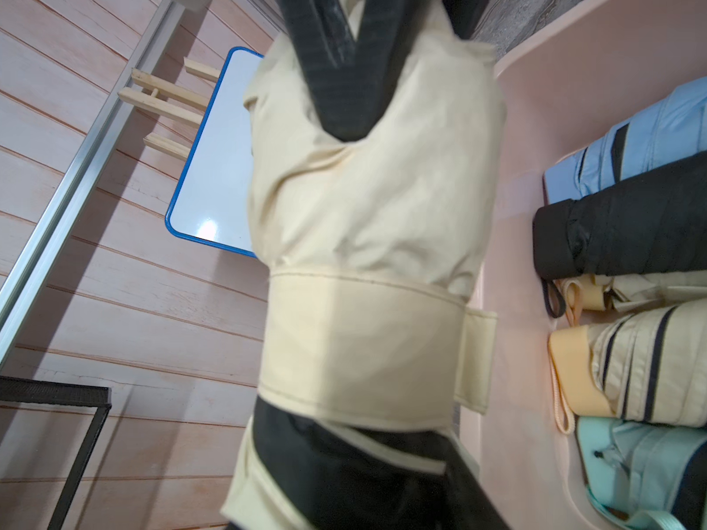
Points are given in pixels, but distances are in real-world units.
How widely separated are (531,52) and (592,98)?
0.06 meters

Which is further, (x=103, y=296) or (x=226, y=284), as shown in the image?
(x=226, y=284)

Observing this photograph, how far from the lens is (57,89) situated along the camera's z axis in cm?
42.3

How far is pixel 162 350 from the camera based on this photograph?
0.46 metres

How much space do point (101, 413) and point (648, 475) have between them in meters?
0.43

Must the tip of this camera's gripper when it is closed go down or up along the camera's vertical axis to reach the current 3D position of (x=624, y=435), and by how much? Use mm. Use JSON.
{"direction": "down", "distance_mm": 39}

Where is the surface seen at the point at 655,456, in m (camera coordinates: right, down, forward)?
(0.162, 0.096, 0.152)

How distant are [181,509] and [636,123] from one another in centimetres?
66.7

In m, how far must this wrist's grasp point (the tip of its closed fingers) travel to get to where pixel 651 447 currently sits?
0.17

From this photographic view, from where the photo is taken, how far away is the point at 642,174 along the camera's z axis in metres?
0.17

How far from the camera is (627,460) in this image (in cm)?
16.2

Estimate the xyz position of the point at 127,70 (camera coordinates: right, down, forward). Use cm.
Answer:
(-32.2, -26.0, 44.1)

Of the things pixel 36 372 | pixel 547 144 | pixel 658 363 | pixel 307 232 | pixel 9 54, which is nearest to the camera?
pixel 307 232

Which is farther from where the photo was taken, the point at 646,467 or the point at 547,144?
the point at 547,144

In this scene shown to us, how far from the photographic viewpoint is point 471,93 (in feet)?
0.21

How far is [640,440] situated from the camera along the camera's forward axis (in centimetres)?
15.8

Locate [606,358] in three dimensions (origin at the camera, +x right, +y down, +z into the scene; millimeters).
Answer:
(149, 52, 169)

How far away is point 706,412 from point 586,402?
52 millimetres

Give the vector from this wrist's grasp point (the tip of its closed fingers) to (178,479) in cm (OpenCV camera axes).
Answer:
(-26.4, 25.0, 35.3)

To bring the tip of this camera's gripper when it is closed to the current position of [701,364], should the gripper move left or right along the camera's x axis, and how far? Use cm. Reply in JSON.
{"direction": "right", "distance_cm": 16.6}

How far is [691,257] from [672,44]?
12.0cm

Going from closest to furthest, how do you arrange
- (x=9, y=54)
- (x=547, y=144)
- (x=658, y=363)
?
1. (x=658, y=363)
2. (x=547, y=144)
3. (x=9, y=54)

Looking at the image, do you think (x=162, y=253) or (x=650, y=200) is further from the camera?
(x=162, y=253)

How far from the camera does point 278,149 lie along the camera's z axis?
0.222 feet

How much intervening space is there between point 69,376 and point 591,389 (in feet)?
1.84

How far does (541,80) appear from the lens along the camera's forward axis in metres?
0.20

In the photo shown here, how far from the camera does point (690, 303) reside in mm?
151
